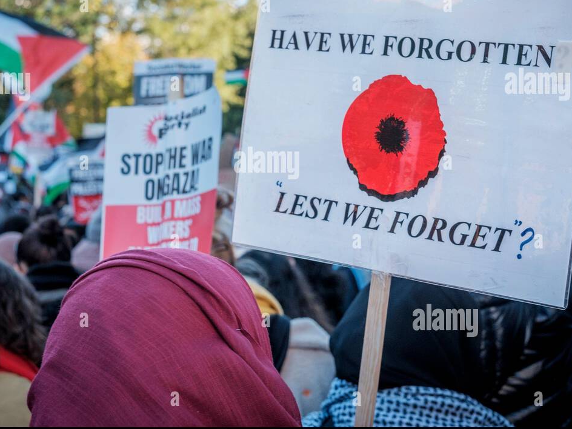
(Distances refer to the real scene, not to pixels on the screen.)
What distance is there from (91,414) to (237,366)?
0.32m

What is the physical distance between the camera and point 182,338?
4.79 ft

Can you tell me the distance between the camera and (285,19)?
2.02m

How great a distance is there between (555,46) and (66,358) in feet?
4.72

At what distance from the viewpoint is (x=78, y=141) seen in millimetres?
11553

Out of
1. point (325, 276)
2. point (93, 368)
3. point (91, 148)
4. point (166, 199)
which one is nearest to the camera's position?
point (93, 368)

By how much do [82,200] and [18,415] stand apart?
5894 millimetres

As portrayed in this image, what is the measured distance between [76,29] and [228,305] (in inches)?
1204

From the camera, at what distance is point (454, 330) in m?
2.13

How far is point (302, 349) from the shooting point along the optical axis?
111 inches

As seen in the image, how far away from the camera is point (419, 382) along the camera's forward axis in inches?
81.7

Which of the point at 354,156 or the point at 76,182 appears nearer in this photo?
the point at 354,156

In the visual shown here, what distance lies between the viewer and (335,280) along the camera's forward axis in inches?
166

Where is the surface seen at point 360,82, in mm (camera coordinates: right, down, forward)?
(213, -380, 1937)

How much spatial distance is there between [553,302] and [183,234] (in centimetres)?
189

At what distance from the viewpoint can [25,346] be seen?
255 centimetres

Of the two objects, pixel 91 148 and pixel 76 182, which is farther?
pixel 91 148

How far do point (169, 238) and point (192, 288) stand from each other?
70.1 inches

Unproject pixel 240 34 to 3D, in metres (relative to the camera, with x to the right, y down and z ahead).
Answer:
(-2.32, -9.28, 34.49)

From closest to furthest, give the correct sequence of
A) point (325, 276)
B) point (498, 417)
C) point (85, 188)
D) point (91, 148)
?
1. point (498, 417)
2. point (325, 276)
3. point (85, 188)
4. point (91, 148)

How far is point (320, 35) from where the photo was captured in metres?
1.98

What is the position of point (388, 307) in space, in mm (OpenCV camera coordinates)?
(318, 290, 2132)

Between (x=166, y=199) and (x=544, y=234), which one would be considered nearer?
(x=544, y=234)
